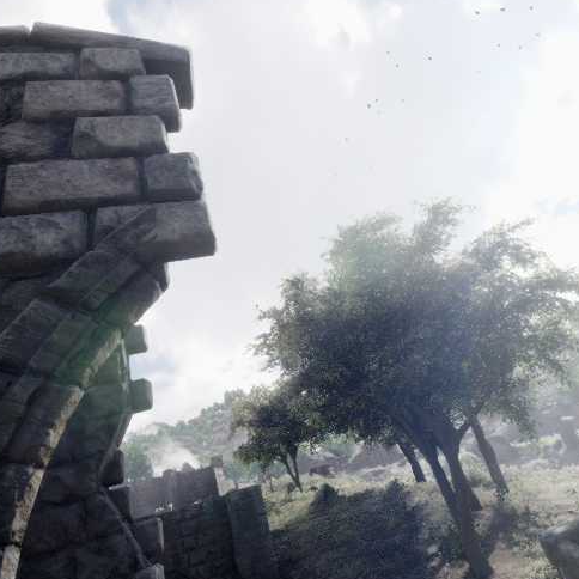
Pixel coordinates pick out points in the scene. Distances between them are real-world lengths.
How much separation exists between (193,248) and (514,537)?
13.2 m

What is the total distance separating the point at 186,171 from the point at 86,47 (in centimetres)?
165

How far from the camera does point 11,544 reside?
4.96 feet

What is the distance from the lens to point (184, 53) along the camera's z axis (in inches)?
126

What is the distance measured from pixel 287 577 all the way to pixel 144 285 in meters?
15.0

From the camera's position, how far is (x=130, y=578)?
3851mm

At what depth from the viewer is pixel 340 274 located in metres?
11.8

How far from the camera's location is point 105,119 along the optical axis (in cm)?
259

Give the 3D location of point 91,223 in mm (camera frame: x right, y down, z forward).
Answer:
(-1125, -378, 2177)

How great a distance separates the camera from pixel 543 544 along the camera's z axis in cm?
510

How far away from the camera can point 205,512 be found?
14.0 m

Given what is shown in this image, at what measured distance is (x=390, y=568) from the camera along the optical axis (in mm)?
10998

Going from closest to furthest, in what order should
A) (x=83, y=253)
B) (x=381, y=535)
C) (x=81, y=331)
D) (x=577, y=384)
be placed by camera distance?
(x=81, y=331), (x=83, y=253), (x=381, y=535), (x=577, y=384)

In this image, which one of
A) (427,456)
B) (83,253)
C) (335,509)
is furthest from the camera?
(335,509)

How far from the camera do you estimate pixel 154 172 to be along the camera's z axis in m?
2.37

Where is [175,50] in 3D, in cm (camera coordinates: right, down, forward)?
(-95, -198, 319)

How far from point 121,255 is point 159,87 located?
1.56 metres

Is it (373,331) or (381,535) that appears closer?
(373,331)

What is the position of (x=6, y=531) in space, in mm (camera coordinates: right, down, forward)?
(-1115, 955, 1506)

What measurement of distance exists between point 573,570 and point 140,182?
6514 millimetres

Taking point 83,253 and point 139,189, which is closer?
point 83,253

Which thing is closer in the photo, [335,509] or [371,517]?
[371,517]

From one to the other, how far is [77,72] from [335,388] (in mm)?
10147
